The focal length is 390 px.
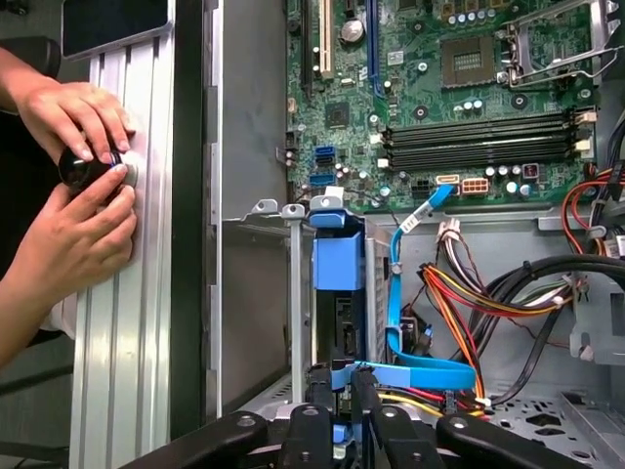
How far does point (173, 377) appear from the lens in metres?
0.207

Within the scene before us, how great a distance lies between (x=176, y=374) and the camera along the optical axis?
20.7 cm

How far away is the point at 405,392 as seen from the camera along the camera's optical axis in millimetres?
179

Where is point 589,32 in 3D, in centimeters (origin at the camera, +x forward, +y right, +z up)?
(28.8, 20.9, 15.6)

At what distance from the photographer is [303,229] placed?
215mm

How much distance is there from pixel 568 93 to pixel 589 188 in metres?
0.075

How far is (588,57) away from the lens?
0.275 metres

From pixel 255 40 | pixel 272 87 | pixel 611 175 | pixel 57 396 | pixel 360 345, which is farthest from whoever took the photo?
pixel 57 396

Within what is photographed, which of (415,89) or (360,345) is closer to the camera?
(360,345)

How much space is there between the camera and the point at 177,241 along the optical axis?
21.1 centimetres

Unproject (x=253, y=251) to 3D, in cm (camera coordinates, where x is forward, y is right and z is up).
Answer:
(30.0, -4.6, -1.0)

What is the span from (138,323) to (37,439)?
1.551 m

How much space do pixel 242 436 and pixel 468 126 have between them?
0.295 m

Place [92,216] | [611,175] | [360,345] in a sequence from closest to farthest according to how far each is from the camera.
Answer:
1. [360,345]
2. [611,175]
3. [92,216]

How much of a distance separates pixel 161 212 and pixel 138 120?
0.115 meters

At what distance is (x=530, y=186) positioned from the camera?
30.0cm

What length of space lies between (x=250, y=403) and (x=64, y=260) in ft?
0.962

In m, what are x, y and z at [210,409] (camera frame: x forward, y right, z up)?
(0.206, -0.055, -0.091)

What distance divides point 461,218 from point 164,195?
311 millimetres

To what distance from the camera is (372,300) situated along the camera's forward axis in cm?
20.3

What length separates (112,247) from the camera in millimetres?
413

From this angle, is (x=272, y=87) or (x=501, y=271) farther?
(x=272, y=87)

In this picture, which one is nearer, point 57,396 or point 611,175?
point 611,175
